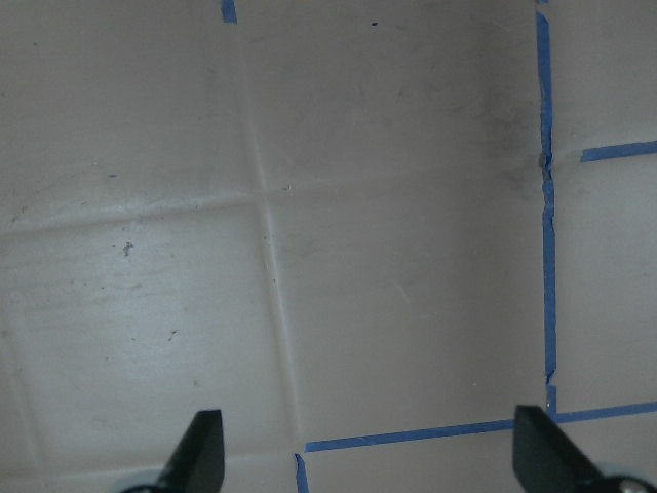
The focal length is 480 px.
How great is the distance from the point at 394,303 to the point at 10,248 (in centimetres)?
33.6

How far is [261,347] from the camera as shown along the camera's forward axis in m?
0.429

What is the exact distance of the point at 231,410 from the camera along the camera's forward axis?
442 mm

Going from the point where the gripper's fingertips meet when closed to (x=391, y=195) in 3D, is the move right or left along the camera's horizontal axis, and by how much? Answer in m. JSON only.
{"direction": "right", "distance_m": 0.040}

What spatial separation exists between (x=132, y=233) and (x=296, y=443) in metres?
0.243

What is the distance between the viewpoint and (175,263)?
413 millimetres

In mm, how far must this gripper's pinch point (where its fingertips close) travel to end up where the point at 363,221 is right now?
259

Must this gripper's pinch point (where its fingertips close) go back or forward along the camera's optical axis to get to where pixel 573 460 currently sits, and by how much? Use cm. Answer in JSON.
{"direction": "back", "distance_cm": 4.8}

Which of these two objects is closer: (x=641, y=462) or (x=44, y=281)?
(x=44, y=281)

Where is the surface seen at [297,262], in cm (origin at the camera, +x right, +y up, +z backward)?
(-2.8, -1.2, -41.3)

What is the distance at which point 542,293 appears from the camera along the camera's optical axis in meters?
0.419

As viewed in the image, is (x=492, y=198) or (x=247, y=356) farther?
(x=247, y=356)

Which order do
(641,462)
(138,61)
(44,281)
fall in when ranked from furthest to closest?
(641,462), (44,281), (138,61)

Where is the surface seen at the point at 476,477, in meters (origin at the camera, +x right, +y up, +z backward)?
(0.141, -0.220, -0.456)

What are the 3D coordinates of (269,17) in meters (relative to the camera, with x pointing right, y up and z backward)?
(-0.047, 0.180, -0.373)

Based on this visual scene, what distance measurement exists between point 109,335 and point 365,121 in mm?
293

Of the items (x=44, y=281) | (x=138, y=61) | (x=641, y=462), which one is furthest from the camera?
(x=641, y=462)

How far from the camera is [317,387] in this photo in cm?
43.7

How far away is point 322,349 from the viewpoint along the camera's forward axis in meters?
0.429

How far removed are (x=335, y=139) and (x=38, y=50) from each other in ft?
0.809

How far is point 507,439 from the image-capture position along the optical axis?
44.8 cm

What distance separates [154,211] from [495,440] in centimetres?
37.4

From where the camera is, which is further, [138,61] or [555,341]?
[555,341]

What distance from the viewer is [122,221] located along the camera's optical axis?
1.331ft

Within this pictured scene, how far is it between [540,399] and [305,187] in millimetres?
290

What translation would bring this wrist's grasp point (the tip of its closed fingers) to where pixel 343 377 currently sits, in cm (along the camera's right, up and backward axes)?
(0.0, -6.0, -27.5)

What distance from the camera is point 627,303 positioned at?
421 mm
